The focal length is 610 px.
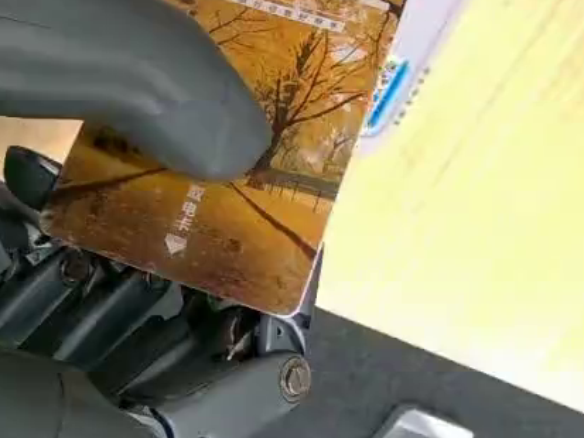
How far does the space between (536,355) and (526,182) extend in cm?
10.7

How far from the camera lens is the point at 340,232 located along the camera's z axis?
0.259m

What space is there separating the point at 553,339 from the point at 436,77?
172mm

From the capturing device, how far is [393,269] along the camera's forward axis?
0.905ft

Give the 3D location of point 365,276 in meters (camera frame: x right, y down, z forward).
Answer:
(0.032, 0.025, 0.272)

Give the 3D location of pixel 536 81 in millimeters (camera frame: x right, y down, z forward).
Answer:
(99, -56, 257)

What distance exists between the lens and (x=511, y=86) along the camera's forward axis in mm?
255

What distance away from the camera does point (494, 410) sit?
1.586 metres

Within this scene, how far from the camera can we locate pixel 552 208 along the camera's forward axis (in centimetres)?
29.0

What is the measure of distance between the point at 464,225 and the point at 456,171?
0.028m

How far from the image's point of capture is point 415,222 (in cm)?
26.9

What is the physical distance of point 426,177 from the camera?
26.1cm

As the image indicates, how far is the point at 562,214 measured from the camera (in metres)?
0.294

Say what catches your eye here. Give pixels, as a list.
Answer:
- autumn-tree card (277, 95)

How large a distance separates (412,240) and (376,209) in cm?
2.6
